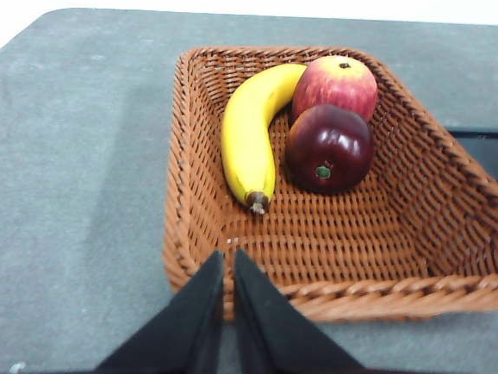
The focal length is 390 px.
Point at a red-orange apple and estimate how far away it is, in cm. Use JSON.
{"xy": [336, 85], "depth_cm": 31.0}
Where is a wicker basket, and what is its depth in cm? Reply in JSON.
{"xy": [205, 210], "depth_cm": 24.3}
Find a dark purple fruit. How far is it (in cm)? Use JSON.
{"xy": [328, 147], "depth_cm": 27.0}
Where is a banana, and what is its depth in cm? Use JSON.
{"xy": [252, 133], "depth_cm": 28.8}
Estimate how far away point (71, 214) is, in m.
0.28
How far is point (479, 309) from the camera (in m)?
0.17
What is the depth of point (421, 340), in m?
0.22
